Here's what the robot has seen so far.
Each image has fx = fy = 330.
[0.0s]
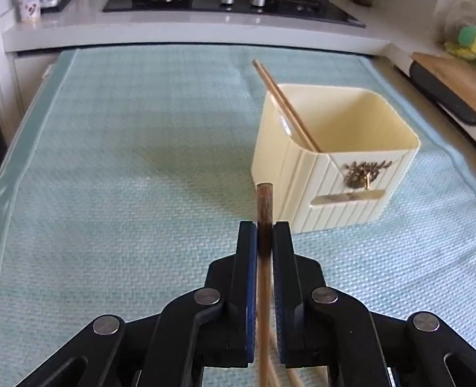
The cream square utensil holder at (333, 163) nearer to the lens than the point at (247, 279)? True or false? false
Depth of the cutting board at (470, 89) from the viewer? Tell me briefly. 59.1 cm, roughly.
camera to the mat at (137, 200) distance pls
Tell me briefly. The mat at (137, 200) sits about 38.7 cm away.
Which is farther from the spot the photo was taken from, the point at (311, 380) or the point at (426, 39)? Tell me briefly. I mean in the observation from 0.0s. Farther: the point at (426, 39)
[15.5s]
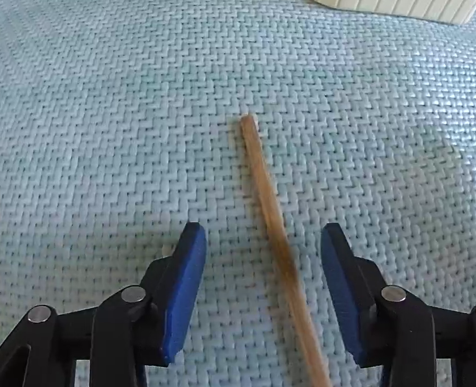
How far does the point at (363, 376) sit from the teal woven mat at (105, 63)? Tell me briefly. It's about 20.4 cm.
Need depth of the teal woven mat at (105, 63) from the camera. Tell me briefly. I'd say 16.8 cm.
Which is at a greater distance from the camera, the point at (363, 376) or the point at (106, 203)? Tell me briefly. The point at (106, 203) sits farther back.
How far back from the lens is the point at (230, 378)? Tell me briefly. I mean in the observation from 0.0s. I'd estimate 26.2 cm.
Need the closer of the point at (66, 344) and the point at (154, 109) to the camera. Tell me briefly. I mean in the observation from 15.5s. The point at (66, 344).
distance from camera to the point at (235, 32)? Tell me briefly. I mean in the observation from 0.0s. Its depth is about 70.2 cm.
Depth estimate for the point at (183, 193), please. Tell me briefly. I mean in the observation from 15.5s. Around 14.2 cm.
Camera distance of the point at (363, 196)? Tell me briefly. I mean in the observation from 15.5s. Estimated at 14.3 cm.
